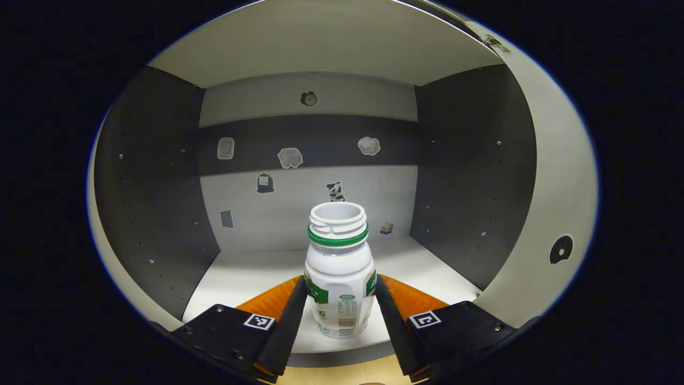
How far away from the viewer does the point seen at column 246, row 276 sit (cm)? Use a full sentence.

Looking through the camera, the point seen at column 246, row 276 is about 25.7 cm away.

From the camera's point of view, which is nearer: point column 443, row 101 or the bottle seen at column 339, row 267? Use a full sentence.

Out of point column 443, row 101 and the bottle seen at column 339, row 267, closest to the camera is the bottle seen at column 339, row 267.

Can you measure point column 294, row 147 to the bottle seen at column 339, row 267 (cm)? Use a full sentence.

The distance separating point column 294, row 147 and the bottle seen at column 339, row 267 is roughly 27.3 cm.

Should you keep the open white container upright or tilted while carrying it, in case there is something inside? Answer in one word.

Upright

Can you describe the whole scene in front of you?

A white plastic bottle with an open top and a green ring around its neck stands between my two gripper fingers. Around it is a box-like compartment with dark side walls, a pale floor and a pale back wall with a dark band across it. Several small cut-out pictures or stickers are scattered over the back wall.

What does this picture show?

It shows an open white plastic bottle between my gripper's fingers, inside a compartment with dark side walls.

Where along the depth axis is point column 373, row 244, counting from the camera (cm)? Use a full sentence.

The z-distance from the camera to point column 373, row 244 is 39.3 cm.

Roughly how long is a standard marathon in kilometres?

A standard marathon is about 42.2 kilometres long.

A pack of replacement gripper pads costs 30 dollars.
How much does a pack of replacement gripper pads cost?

A pack of replacement gripper pads costs 30 dollars.

